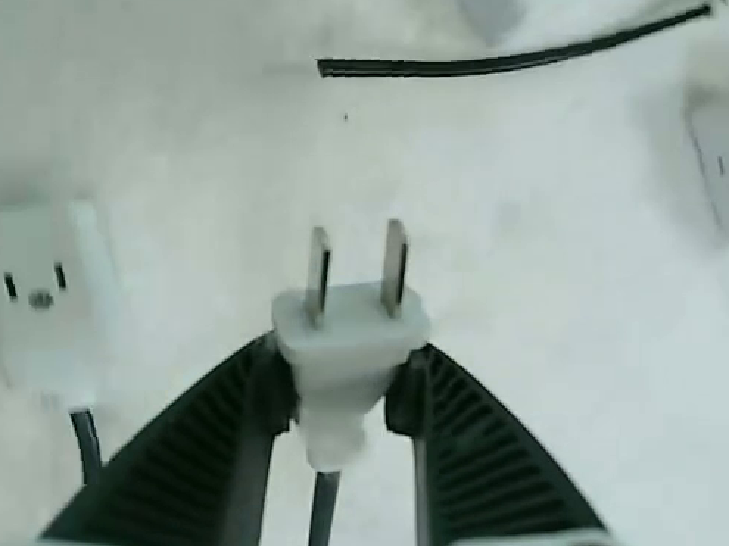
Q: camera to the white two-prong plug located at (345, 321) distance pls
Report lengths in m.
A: 0.126 m.
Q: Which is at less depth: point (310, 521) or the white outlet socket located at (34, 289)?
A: The white outlet socket located at (34, 289).
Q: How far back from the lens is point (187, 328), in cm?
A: 19.5 cm.
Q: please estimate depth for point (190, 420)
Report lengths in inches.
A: 4.1 in.
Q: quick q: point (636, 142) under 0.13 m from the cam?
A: No.
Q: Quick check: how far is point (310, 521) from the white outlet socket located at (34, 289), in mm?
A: 106 mm.
